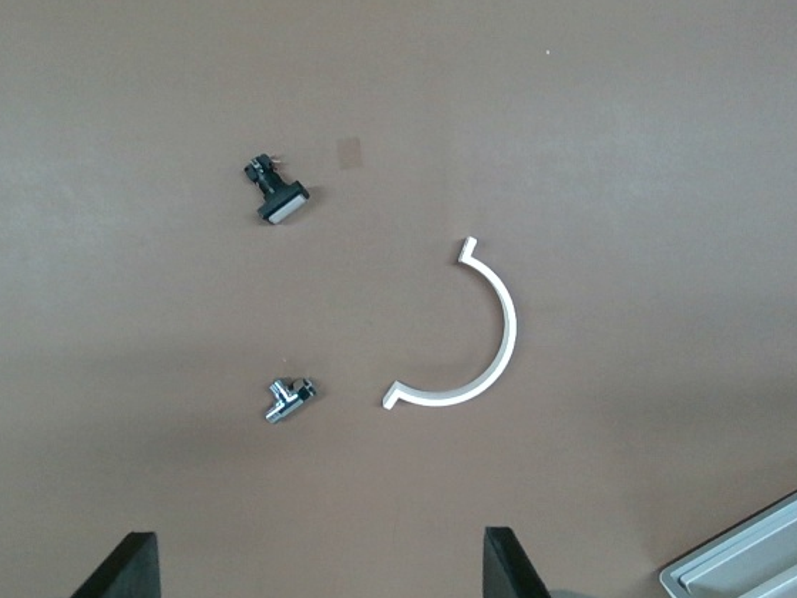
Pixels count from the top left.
> In the approach direction, what's the distance between the fingertips and the white curved strip?
[A] 406 mm
[B] 240 mm
[A]
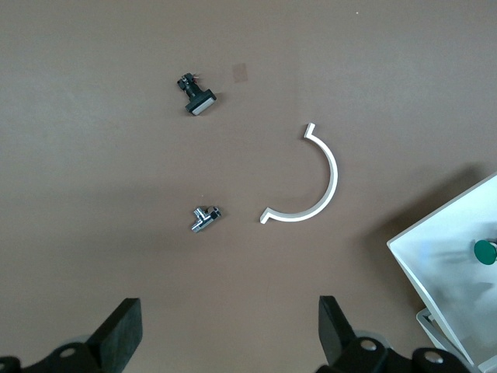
> In the approach direction, what's the distance between the fingertips and the small metal fitting located at (206,217)?
[A] 200 mm
[B] 369 mm
[B]
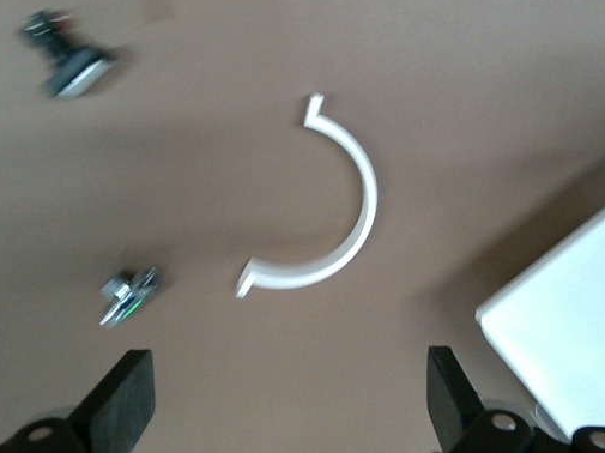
> In the approach direction, what's the distance between the fingertips and the white curved strip?
[A] 262 mm
[B] 134 mm
[A]
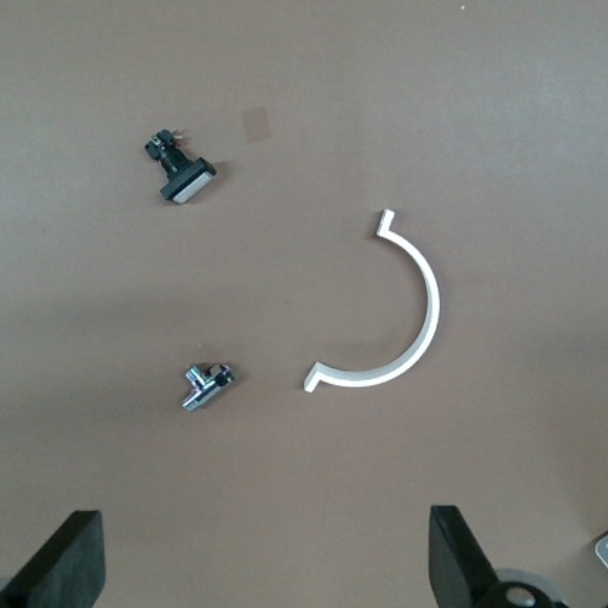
> In the approach direction, what's the distance between the fingertips and the white curved strip?
[A] 690 mm
[B] 383 mm
[B]
